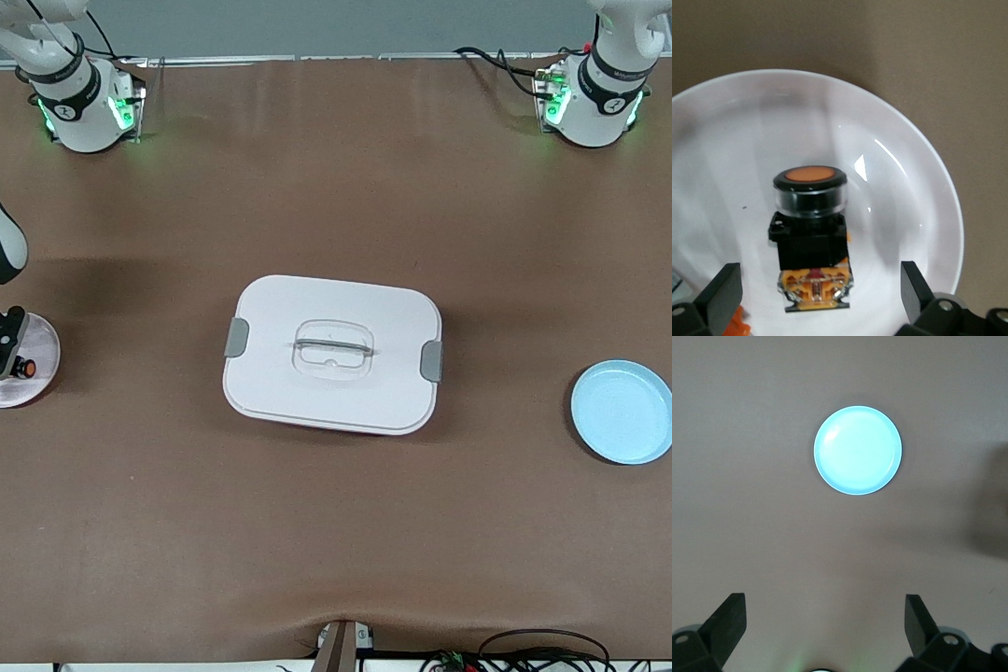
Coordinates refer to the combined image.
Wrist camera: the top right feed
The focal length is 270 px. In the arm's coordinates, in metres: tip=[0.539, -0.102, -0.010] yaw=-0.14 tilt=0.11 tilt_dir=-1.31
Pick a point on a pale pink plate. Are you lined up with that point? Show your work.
Pale pink plate: pixel (894, 174)
Spot straight below the gripper: (820, 267)
Offset right in the picture ≈ 0.040 m
Offset up in the picture ≈ 0.058 m
Picture right, in the arm's axes = (cos(yaw), sin(yaw)) = (cos(-0.14), sin(-0.14)) = (0.990, -0.140)
Picture up, in the arm's axes = (-sin(yaw), cos(yaw)) = (0.140, 0.990)
Move = offset right × picture right + offset up × picture up = 0.040 × (0.990, -0.140) + 0.058 × (0.140, 0.990) = (0.048, 0.052) m
Target = tip + move = (0.539, -0.102) + (0.048, 0.052) = (0.587, -0.050) m
Distance to move = √(0.048² + 0.052²) = 0.071 m
Lined up (within 0.02 m)? 0.071 ≥ 0.02, so no
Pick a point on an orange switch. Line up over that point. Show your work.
Orange switch: pixel (811, 216)
Spot straight below the gripper: (820, 267)
Offset right in the picture ≈ -0.002 m
Offset up in the picture ≈ 0.045 m
Picture right, in the arm's axes = (cos(yaw), sin(yaw)) = (cos(-0.14), sin(-0.14)) = (0.990, -0.140)
Picture up, in the arm's axes = (-sin(yaw), cos(yaw)) = (0.140, 0.990)
Move = offset right × picture right + offset up × picture up = -0.002 × (0.990, -0.140) + 0.045 × (0.140, 0.990) = (0.004, 0.045) m
Target = tip + move = (0.539, -0.102) + (0.004, 0.045) = (0.543, -0.057) m
Distance to move = √(0.004² + 0.045²) = 0.045 m
Lined up before moving (within 0.02 m)? 0.045 ≥ 0.02, so no
